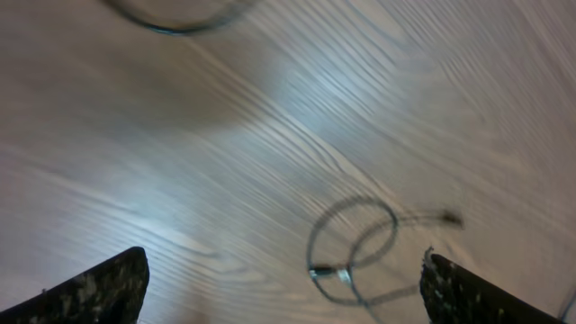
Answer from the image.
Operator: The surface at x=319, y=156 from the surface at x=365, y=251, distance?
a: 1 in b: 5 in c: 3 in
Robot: b
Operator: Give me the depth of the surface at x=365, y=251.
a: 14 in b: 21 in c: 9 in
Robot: a
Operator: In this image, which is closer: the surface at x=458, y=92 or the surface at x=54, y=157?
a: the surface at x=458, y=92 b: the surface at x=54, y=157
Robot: b
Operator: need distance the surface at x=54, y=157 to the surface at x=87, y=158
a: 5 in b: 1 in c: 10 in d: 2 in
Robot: b
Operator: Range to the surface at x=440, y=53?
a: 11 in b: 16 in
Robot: a
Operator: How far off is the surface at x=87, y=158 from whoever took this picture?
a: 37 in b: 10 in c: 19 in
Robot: b
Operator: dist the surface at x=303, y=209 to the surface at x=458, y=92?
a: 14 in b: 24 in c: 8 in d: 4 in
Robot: c
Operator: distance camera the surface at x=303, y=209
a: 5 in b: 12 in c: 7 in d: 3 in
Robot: b
